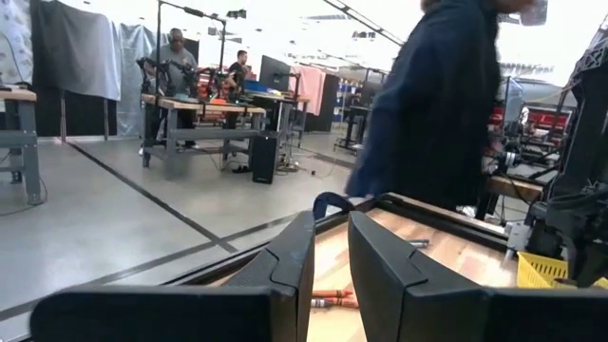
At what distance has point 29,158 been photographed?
2.348 meters

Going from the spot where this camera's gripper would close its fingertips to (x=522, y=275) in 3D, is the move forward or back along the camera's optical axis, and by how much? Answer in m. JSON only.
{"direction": "forward", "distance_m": 0.392}

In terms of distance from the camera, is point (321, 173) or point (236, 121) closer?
point (236, 121)

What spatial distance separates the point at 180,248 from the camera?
217.2 cm

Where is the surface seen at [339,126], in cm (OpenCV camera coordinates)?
(64.7, -90.3, 594.5)

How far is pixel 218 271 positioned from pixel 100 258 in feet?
6.333

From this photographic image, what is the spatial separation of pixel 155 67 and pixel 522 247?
3.888 meters

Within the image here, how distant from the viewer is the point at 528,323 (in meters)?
0.035

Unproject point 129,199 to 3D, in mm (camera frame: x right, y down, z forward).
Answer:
(-1647, 246, 2855)

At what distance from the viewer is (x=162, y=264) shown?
1.951 meters

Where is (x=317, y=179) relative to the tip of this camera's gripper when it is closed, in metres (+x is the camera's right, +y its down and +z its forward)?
(0.160, 0.059, 4.370)

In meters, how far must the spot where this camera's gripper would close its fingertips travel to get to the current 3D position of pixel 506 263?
0.646

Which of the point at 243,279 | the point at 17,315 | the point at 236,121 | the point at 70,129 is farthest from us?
the point at 70,129

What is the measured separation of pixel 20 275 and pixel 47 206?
1.015 m

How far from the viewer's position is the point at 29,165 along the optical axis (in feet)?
7.756

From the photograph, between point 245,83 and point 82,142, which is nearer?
point 245,83

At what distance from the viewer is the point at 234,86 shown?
3.835m

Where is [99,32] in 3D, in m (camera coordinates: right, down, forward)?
(-2.775, -1.891, 4.084)

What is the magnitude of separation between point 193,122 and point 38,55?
215.3cm

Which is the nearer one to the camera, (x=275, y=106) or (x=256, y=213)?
(x=256, y=213)

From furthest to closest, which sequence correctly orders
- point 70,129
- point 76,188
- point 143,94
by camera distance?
point 70,129 > point 143,94 > point 76,188

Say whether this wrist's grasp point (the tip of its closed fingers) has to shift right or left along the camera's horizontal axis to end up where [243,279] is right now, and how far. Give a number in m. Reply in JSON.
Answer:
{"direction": "left", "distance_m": 0.022}

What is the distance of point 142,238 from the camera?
221.4 cm

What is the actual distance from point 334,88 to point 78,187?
433.7cm

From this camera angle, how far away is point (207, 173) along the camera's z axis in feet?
13.143

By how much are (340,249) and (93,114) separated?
17.399 feet

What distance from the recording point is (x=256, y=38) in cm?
550.6
